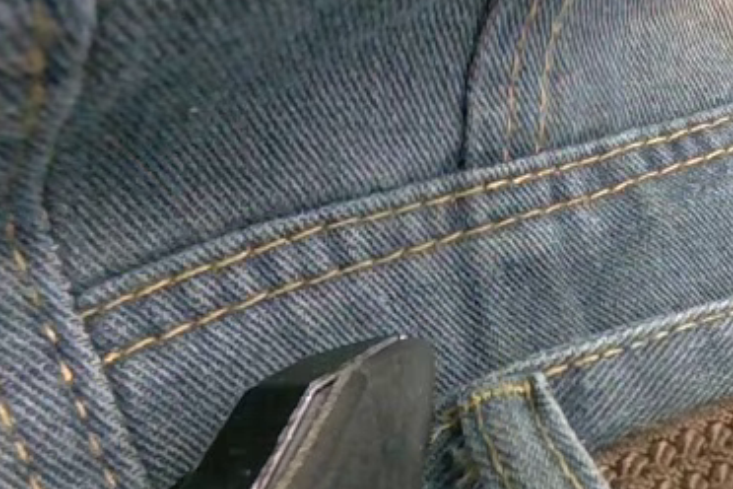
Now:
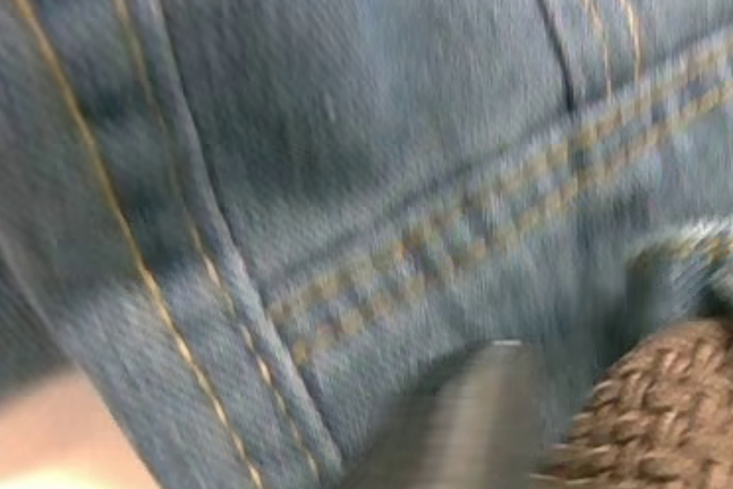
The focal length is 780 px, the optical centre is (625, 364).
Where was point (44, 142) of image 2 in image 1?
out of view
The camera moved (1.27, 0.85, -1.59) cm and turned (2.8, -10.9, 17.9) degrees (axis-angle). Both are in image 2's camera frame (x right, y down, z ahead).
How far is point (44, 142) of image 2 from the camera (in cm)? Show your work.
Same point in image 1: out of view, so can't triangulate
Depth by eye ≈ 8.4 cm
